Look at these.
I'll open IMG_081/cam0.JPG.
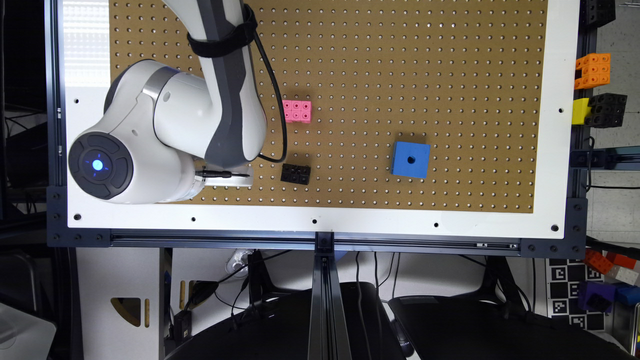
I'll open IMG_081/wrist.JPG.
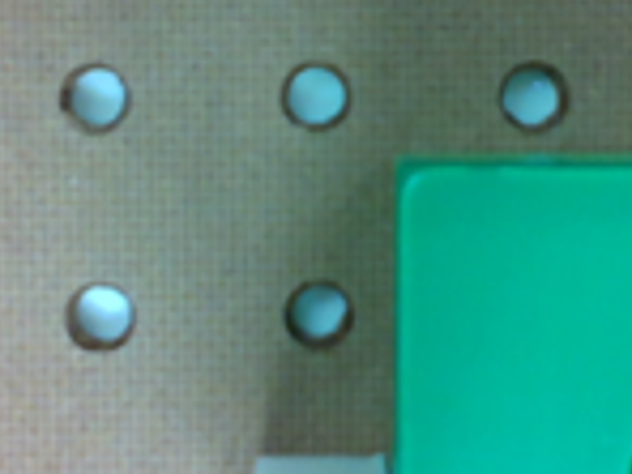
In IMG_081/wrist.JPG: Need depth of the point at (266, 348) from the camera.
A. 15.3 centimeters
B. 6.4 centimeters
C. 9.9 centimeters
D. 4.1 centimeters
A
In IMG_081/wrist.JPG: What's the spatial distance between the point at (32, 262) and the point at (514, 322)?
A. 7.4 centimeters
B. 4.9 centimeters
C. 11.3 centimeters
C
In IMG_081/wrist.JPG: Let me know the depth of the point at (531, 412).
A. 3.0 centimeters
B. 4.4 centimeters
B
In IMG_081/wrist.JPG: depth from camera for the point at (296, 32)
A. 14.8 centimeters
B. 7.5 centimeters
A
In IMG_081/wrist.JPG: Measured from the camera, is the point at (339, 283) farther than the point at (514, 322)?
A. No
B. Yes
B
